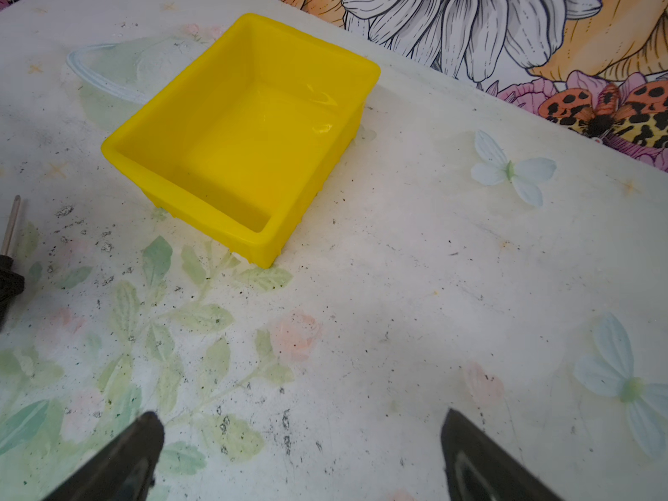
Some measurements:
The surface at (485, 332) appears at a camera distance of 0.30 meters.
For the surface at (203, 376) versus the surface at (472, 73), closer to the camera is the surface at (203, 376).
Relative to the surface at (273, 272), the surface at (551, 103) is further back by 0.16 meters.
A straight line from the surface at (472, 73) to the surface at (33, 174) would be 0.60 meters long.
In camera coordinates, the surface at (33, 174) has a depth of 0.29 meters.
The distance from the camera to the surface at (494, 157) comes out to 0.40 meters.
